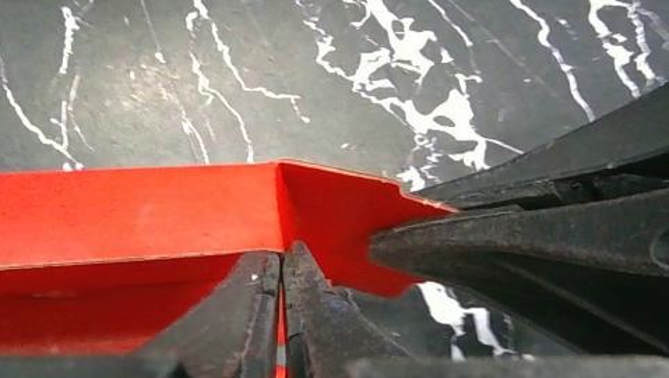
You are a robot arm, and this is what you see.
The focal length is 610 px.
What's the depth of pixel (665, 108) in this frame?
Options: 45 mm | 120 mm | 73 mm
120 mm
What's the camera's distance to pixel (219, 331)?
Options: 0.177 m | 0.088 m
0.088 m
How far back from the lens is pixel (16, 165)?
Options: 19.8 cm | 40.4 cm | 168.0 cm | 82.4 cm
19.8 cm
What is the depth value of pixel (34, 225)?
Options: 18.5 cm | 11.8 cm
11.8 cm
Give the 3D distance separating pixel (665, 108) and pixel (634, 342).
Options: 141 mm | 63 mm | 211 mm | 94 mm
63 mm
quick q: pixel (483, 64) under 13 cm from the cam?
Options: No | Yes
No
